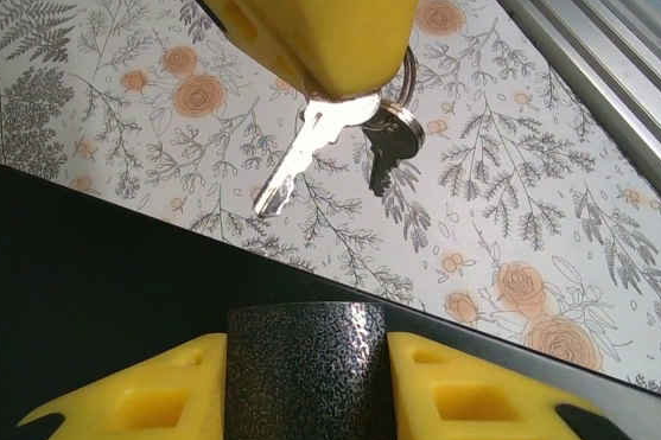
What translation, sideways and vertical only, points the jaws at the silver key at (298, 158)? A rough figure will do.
left by 0 cm and up by 4 cm

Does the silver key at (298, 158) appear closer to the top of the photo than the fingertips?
yes

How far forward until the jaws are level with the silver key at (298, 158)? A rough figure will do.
approx. 1 cm

